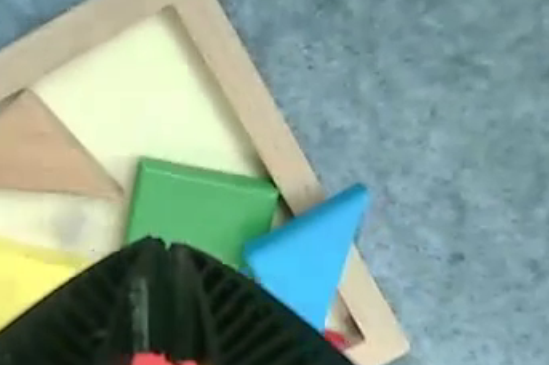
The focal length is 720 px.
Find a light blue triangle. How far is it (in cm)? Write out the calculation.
Location: (298, 260)
Edge pixels: (268, 232), (344, 259)
Size in the image = sqrt((344 - 268)^2 + (259 - 232)^2) = 81 px
Real size: about 2.0 cm
Depth = focal length * real size / size in the image = 720 * 2.0 / 81 = 17.8 cm
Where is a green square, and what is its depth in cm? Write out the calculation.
Location: (208, 210)
Edge pixels: (132, 201), (269, 227)
Size in the image = sqrt((269 - 132)^2 + (227 - 201)^2) = 139 px
Real size: about 3.5 cm
Depth = focal length * real size / size in the image = 720 * 3.5 / 139 = 18.1 cm
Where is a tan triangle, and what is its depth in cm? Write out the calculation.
Location: (24, 151)
Edge pixels: (22, 190), (31, 92)
Size in the image = sqrt((31 - 22)^2 + (190 - 92)^2) = 98 px
Real size: about 2.4 cm
Depth = focal length * real size / size in the image = 720 * 2.4 / 98 = 17.6 cm
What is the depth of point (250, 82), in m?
0.174
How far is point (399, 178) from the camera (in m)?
0.190
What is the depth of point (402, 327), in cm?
20.1
